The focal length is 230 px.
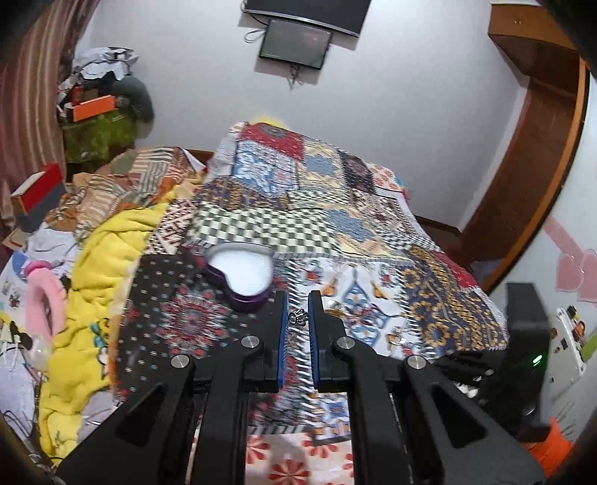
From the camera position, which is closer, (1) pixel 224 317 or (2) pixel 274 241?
(1) pixel 224 317

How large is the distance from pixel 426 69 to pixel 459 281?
1615 mm

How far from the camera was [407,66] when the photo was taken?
1115mm

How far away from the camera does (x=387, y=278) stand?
0.380 metres

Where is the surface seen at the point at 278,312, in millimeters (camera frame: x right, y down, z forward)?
(-10, 32, 100)

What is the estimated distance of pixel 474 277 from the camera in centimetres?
133.3

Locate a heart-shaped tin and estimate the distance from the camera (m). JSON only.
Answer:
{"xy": [240, 274], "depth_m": 0.289}

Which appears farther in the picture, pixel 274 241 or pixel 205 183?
pixel 205 183

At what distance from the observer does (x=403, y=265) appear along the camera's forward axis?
40.8cm

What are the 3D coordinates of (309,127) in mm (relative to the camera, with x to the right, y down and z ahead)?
(64, -773, 1430)

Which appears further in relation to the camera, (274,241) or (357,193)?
(357,193)

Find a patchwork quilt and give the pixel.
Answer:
(373,223)

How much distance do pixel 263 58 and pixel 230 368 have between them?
5.014 ft

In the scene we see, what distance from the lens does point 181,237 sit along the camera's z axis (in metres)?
0.338

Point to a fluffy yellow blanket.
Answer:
(93,280)

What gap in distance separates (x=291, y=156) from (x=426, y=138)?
135.7cm

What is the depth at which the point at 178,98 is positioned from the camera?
1.180m

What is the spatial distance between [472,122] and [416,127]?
623mm

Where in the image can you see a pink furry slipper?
(44, 298)

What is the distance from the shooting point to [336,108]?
4.423 ft

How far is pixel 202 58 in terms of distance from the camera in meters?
1.026
